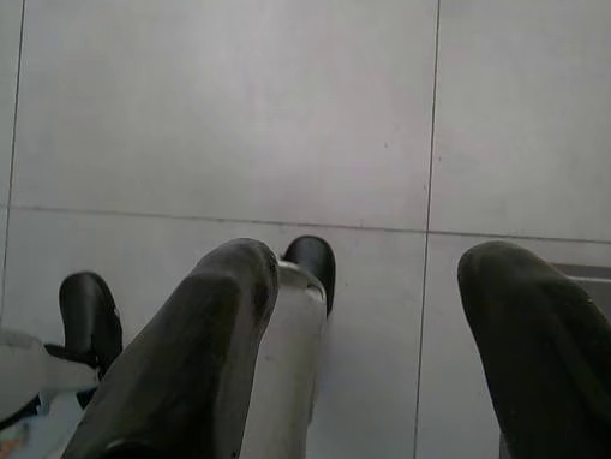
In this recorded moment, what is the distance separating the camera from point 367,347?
2.116ft

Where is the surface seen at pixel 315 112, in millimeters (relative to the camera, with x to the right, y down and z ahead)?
(14, -155, 637)

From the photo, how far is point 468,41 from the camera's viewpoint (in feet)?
2.000

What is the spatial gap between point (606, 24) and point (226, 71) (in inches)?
19.63

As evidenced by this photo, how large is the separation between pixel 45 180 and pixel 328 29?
44.1cm

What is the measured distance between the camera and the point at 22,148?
681 millimetres

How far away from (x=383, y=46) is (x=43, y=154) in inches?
19.18

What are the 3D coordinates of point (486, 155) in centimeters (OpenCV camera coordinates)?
(23.8, -9.7, 61.9)

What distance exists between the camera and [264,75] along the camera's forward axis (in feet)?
2.100

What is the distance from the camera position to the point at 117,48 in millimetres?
659

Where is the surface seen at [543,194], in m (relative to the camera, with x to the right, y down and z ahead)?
(0.311, -0.046, 0.615)

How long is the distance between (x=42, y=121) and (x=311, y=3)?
40.3 centimetres

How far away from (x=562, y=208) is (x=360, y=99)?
0.300 meters

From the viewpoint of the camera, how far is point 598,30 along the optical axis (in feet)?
1.947

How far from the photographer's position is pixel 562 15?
596 mm

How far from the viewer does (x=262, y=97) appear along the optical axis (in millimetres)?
643

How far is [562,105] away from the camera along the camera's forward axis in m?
0.605

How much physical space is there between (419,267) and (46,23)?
60.8 cm
